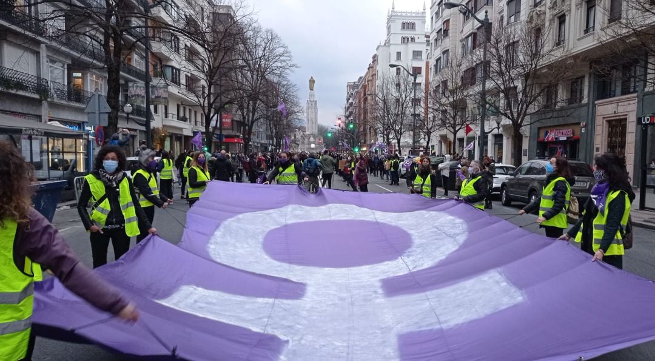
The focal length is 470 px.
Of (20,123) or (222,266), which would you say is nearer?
(222,266)

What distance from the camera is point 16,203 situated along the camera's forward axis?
2.44 m

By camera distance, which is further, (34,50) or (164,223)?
(34,50)

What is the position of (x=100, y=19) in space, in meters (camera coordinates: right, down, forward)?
(-7.71, -5.48, 15.98)

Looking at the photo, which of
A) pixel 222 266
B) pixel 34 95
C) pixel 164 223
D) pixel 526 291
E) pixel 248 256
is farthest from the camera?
pixel 34 95

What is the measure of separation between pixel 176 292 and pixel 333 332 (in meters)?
1.49

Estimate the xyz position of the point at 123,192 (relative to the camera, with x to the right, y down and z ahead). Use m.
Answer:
(-2.43, 0.14, 5.61)

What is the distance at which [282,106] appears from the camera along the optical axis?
42250mm

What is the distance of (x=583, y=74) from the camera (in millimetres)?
27906

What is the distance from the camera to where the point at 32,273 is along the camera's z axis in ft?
8.47

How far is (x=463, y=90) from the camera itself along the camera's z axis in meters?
36.0

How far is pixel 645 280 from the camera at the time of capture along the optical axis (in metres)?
3.99

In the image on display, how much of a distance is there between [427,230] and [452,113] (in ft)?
120

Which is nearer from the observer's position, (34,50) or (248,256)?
(248,256)

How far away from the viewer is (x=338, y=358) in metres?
3.57

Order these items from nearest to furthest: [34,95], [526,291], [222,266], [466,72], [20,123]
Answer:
[526,291] → [222,266] → [20,123] → [34,95] → [466,72]

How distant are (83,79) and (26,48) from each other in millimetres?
8456

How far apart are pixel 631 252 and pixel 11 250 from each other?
1038cm

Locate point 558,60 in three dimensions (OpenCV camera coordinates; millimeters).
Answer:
(13116, -6791, 26766)

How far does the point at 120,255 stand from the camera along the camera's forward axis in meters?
5.83

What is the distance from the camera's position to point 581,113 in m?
28.1

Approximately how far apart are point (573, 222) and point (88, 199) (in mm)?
11372

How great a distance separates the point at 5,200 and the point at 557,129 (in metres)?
33.4
